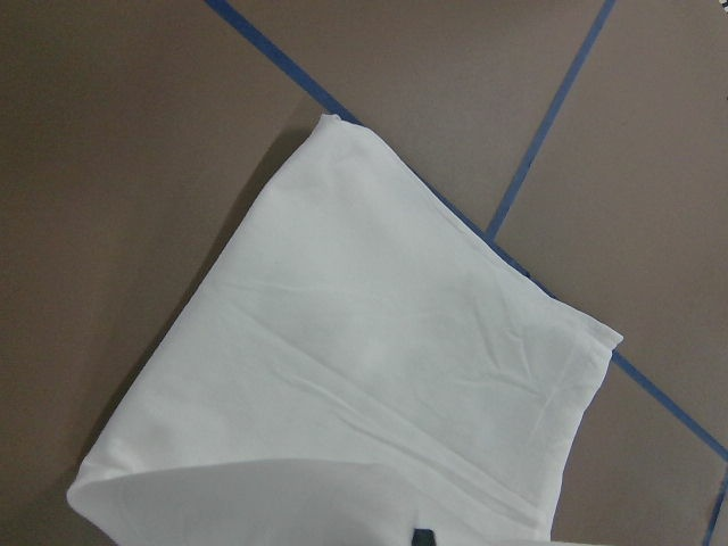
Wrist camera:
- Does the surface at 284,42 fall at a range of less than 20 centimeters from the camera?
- No.
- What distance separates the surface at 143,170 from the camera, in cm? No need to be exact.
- 31 centimeters.
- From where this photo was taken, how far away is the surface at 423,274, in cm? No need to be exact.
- 39 centimeters.
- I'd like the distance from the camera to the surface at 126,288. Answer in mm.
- 300 millimeters.
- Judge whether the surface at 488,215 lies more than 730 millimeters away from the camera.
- No.
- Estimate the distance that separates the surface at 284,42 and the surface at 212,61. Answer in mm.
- 51 millimeters.
